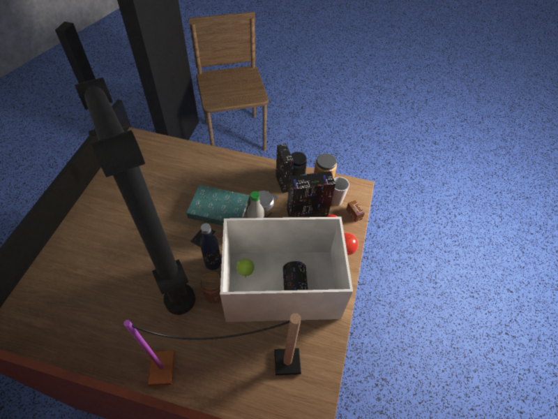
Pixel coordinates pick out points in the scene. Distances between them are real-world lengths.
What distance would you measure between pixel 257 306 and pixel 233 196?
1.668 feet

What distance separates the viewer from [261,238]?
1.37 m

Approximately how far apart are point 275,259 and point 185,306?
1.157 feet

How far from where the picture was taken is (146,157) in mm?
1716

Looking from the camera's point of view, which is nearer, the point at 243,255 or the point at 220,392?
the point at 220,392

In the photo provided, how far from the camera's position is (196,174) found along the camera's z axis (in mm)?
1668

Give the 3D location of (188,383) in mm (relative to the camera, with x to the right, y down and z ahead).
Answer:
(-270, 520, 1192)

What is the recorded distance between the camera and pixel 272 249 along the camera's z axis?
143.8 centimetres

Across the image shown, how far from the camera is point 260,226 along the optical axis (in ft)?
4.31

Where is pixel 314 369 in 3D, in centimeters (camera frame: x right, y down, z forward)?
(11.1, 49.3, 122.8)

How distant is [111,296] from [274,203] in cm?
68.0

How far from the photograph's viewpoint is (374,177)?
289.0 centimetres

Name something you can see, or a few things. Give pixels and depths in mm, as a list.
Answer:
- box (355, 211): 1530 mm
- book (217, 205): 1536 mm
- cup (340, 193): 1518 mm

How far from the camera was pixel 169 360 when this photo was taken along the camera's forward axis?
121.5 centimetres

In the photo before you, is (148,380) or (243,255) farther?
(243,255)

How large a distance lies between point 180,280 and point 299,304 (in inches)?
14.33

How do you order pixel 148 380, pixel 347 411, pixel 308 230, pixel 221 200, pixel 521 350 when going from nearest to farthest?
pixel 148 380 < pixel 308 230 < pixel 221 200 < pixel 347 411 < pixel 521 350

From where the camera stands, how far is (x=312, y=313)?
127.7 cm
